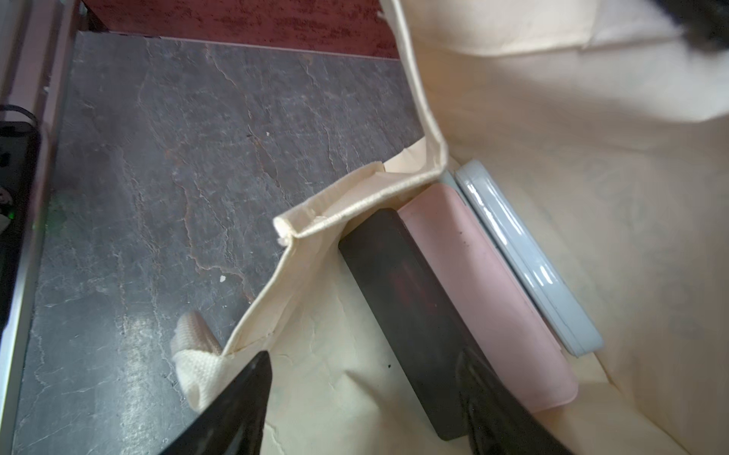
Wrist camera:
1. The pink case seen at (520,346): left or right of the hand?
Right
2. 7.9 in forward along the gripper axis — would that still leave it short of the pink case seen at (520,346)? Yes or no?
No
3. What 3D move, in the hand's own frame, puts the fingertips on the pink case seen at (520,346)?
5.5 in to the right, 4.1 in down, 3.7 in forward
